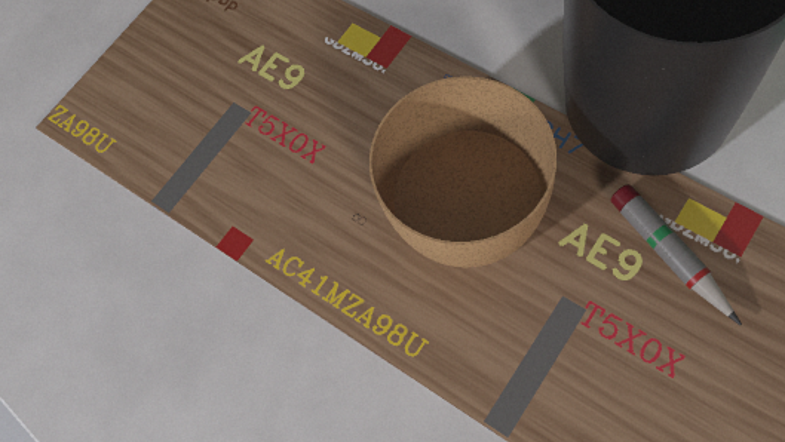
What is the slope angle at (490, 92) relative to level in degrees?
88°
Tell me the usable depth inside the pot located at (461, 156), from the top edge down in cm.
6 cm
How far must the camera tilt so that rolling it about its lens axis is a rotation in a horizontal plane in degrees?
24°
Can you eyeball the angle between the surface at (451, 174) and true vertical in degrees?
90°
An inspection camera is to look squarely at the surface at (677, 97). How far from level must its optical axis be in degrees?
2°
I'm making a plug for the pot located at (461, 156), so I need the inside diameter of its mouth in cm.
11 cm
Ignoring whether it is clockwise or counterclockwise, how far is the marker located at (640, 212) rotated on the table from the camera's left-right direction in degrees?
56°
